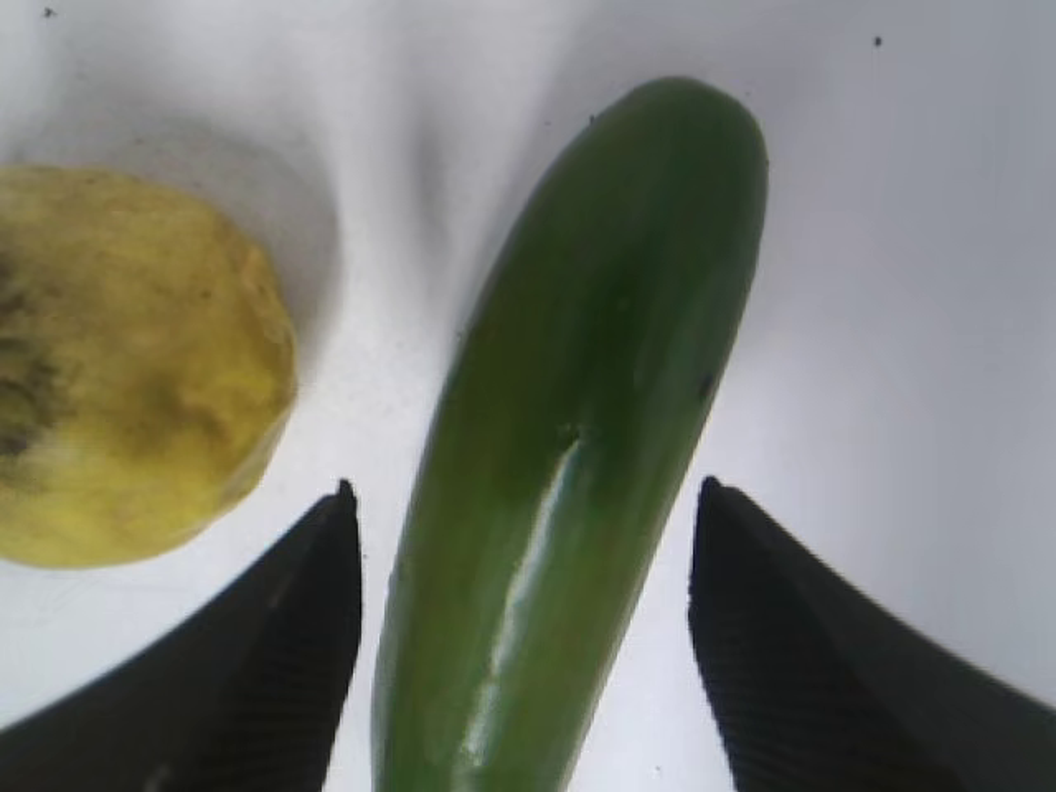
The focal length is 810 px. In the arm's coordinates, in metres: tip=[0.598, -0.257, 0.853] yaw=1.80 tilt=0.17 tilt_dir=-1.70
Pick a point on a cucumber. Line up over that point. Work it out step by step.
Cucumber: at (584, 375)
Spot straight below the gripper: (536, 484)
Gap right in the image ≈ 0.006 m
Gap up in the image ≈ 0.019 m
Image right, in the arm's axes = (cos(yaw), sin(yaw)) = (cos(1.80), sin(1.80)) = (-0.227, 0.974)
Image up, in the arm's axes = (-sin(yaw), cos(yaw)) = (-0.974, -0.227)
Move = gap right * image right + gap up * image up = 0.006 * (-0.227, 0.974) + 0.019 * (-0.974, -0.227) = (-0.020, 0.002) m
Target = tip + move = (0.598, -0.257) + (-0.020, 0.002) = (0.578, -0.255) m
Distance to move = sqrt((-0.020)^2 + 0.002^2) = 0.02010 m
Lined up before moving (within 0.02 m)? 0.02010 >= 0.02, so no
